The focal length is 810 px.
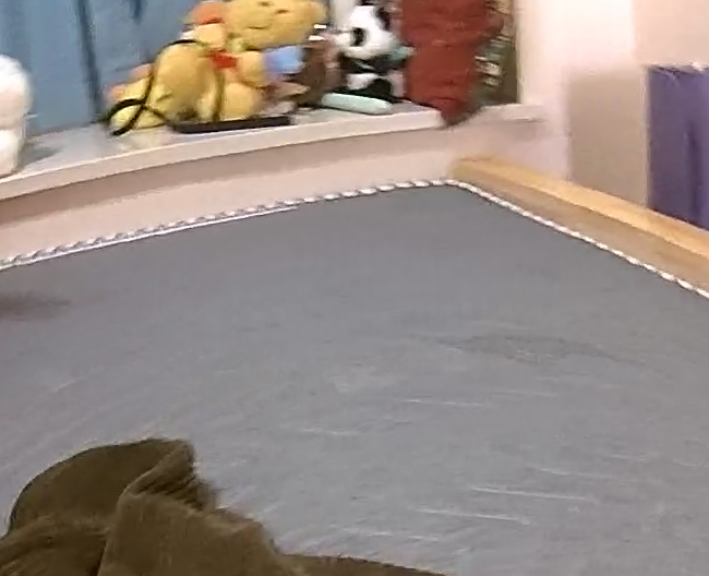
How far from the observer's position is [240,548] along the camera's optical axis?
0.44 m

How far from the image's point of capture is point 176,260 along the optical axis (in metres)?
1.20

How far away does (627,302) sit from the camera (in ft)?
2.95

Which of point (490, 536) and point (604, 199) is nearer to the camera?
point (490, 536)

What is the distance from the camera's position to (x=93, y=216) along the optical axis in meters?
1.35

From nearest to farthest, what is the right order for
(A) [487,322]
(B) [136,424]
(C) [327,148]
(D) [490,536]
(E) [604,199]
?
(D) [490,536] < (B) [136,424] < (A) [487,322] < (E) [604,199] < (C) [327,148]

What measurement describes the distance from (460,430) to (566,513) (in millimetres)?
143

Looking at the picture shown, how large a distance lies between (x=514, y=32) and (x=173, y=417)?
41.78 inches

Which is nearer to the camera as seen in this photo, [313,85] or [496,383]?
[496,383]

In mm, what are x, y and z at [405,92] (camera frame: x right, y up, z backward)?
(100, 390, -1594)

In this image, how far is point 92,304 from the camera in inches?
41.46

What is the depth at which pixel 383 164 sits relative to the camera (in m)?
1.48

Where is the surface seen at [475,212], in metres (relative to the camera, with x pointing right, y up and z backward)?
(0.191, 0.124, -1.304)

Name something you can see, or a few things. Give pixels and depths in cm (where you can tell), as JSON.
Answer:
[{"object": "grey quilted mattress", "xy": [551, 396], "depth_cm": 70.6}, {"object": "grey bed", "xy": [607, 396], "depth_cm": 69.6}, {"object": "dark red cushion", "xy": [453, 9], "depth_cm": 143.4}, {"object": "white window ledge", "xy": [223, 151]}]

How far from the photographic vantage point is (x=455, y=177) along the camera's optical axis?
4.981 feet

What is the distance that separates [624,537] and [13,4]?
186.5cm

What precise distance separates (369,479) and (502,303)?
37.3 centimetres

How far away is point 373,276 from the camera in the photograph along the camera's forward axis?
1051 mm
